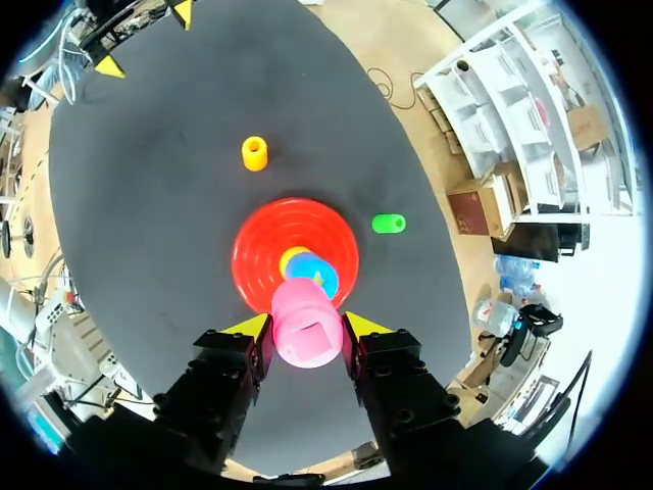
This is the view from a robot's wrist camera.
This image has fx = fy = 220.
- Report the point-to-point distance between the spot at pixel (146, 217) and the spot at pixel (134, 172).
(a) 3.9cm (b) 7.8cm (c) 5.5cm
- b
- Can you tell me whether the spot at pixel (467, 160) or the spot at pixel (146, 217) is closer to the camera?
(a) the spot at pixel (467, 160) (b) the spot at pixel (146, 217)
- b
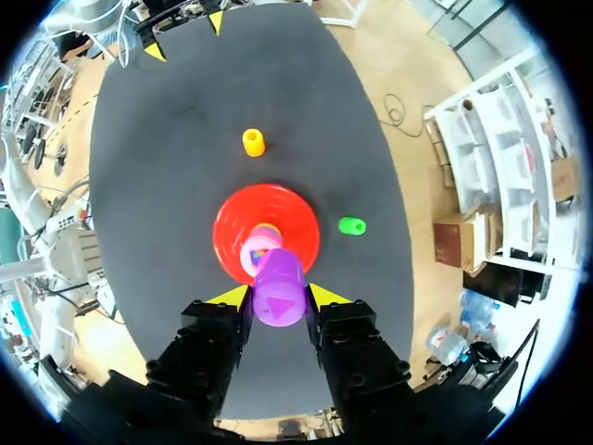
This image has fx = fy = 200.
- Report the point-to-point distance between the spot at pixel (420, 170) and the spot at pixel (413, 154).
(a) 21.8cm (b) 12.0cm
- b
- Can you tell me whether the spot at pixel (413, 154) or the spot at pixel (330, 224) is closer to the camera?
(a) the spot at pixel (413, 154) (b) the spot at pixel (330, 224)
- b
